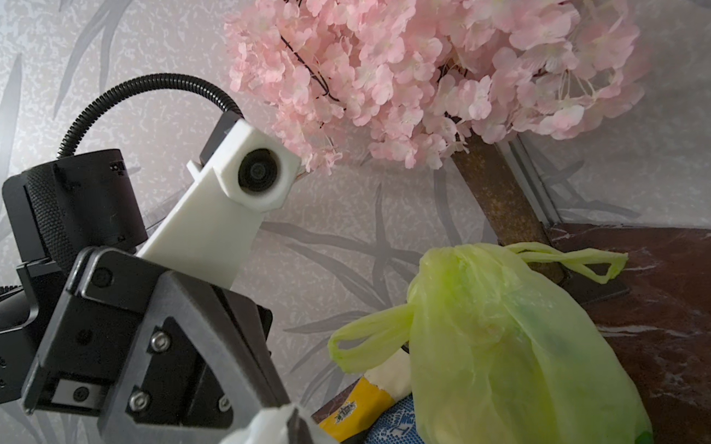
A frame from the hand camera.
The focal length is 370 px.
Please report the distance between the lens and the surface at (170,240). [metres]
About 0.151 metres

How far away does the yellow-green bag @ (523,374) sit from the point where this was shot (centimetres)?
About 32.8 centimetres

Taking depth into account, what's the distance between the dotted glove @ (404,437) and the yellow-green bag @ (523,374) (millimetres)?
About 193 millimetres

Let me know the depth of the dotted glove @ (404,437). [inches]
About 17.9 inches

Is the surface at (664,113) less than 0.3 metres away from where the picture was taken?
No

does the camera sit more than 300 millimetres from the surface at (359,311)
Yes

